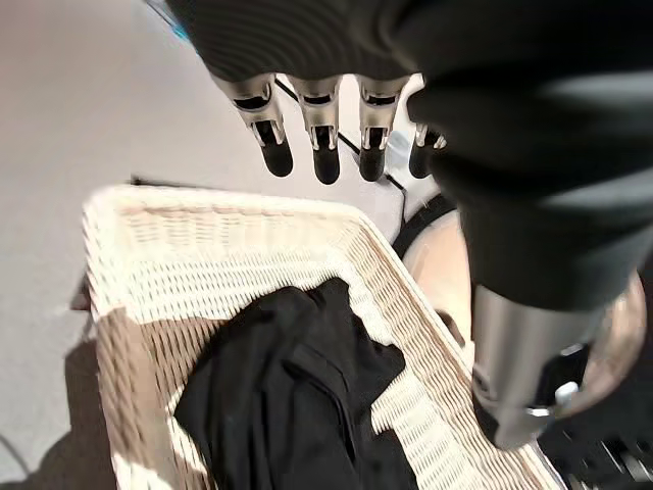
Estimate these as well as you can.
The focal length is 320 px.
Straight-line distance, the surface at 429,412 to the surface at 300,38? approx. 374 millimetres
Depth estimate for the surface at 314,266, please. approx. 388 millimetres
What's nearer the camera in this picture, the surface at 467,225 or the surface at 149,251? the surface at 467,225
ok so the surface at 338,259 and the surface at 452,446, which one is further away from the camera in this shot the surface at 338,259
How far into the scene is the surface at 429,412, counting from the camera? approx. 354 millimetres
